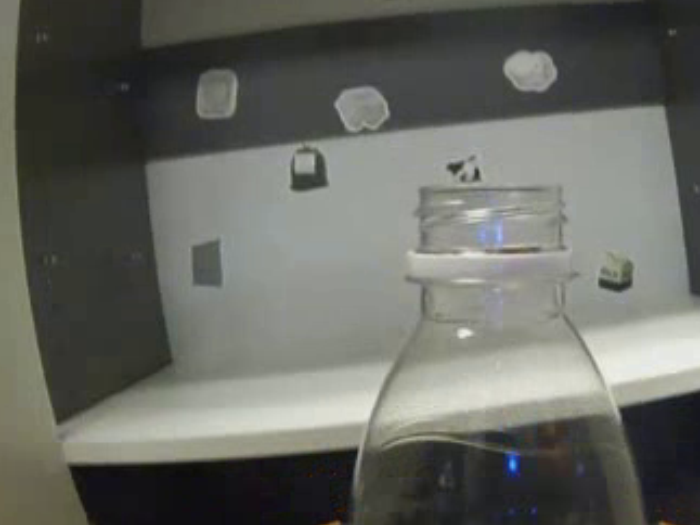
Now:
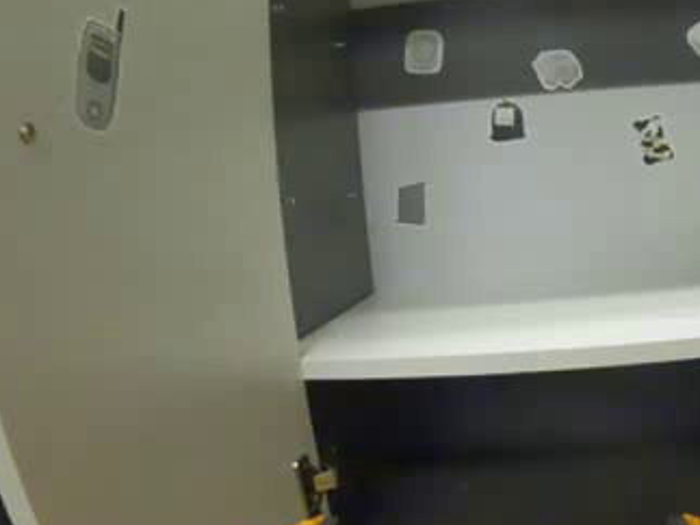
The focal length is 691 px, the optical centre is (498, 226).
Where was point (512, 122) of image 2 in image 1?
[313, 169]
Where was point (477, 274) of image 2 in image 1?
[281, 339]
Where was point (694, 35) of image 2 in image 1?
[512, 67]
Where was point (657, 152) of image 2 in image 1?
[474, 196]
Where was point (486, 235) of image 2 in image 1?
[289, 295]
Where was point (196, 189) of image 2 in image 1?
out of view
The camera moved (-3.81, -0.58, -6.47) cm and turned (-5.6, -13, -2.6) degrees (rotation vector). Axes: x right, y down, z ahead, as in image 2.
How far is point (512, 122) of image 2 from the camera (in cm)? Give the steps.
Same point in image 1: (313, 169)
Lens distortion: too large to triangulate
Depth by eye ≈ 66.2 cm
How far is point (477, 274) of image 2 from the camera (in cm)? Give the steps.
Same point in image 1: (281, 339)
Lens distortion: too large to triangulate
Depth by eye ≈ 68.1 cm
